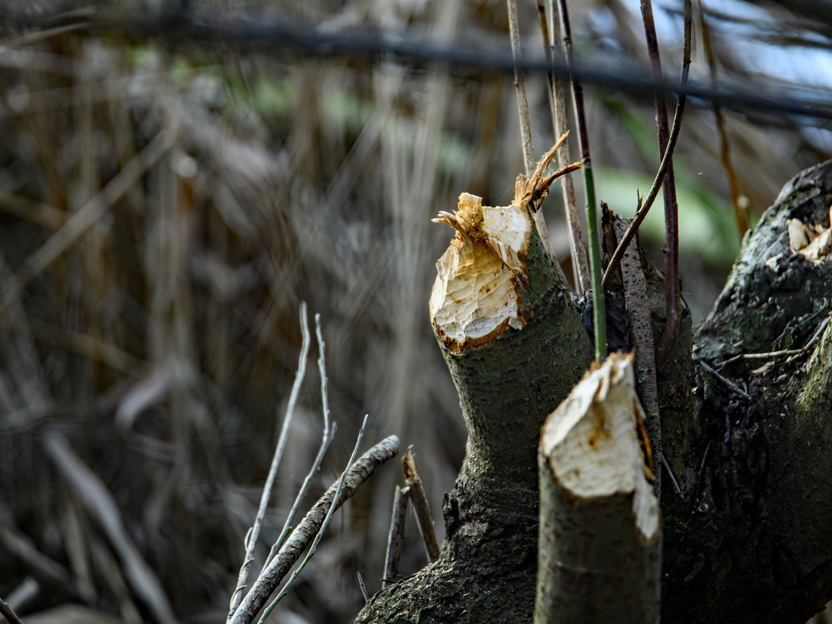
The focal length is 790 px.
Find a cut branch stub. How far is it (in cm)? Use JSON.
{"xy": [598, 505], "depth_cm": 39.8}
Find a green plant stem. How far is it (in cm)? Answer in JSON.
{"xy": [595, 264], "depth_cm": 45.4}
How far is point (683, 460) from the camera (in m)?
0.59
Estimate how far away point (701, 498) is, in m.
0.58
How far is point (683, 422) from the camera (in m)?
0.58
